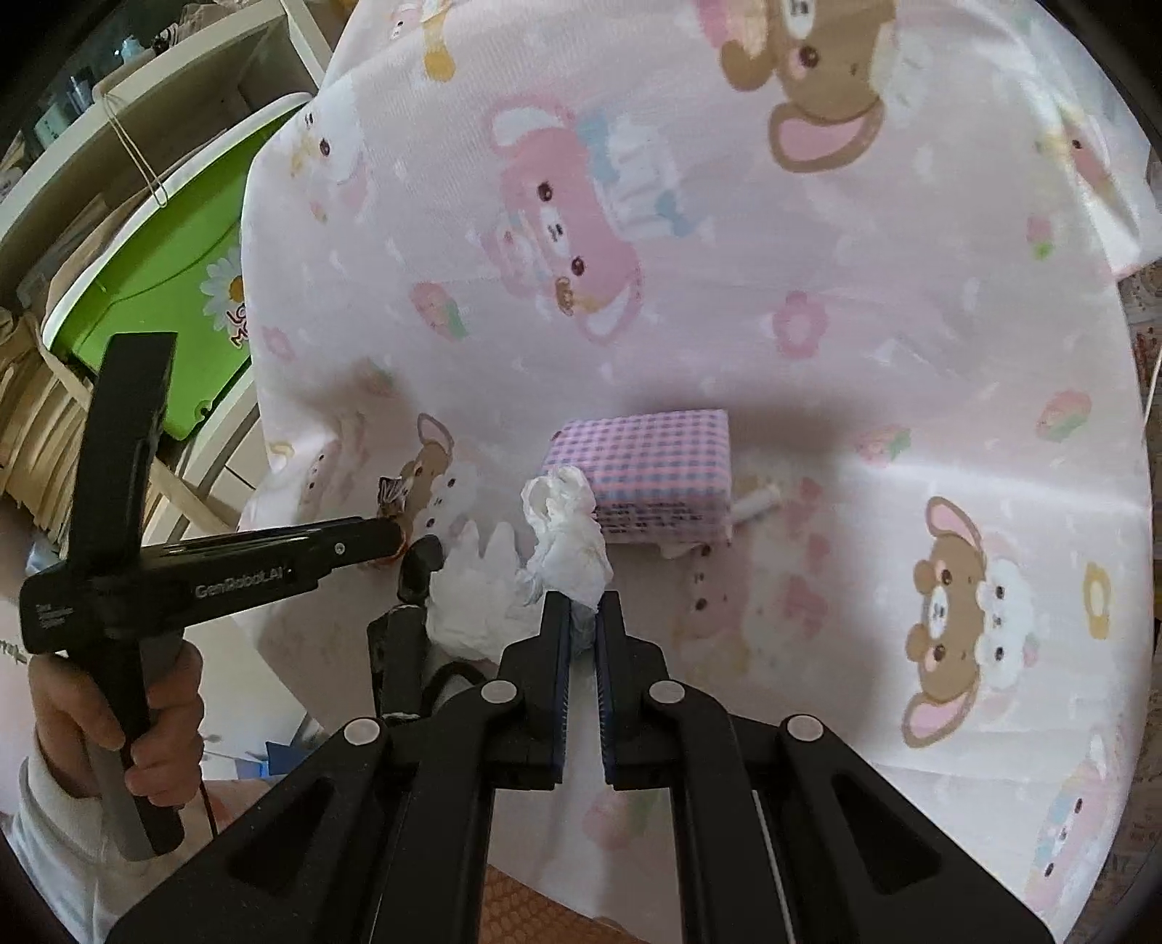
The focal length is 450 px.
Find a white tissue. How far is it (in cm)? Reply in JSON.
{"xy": [571, 562], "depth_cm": 12.0}
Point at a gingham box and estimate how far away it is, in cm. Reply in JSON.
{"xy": [659, 470], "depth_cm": 15.2}
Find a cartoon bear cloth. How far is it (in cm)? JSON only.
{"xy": [857, 227], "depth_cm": 9.1}
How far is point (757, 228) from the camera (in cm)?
10.6
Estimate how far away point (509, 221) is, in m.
0.13
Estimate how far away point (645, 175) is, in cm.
10.5
